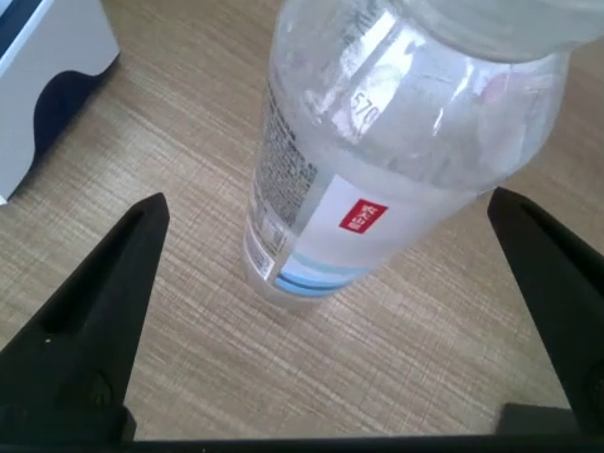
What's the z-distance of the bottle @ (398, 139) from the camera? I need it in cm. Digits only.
6.6

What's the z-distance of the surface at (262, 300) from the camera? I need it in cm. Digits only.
21.4

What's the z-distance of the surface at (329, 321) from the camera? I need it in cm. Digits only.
21.7

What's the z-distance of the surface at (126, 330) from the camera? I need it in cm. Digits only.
9.0

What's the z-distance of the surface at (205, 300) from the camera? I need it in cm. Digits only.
20.8

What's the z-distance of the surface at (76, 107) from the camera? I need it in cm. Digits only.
21.6

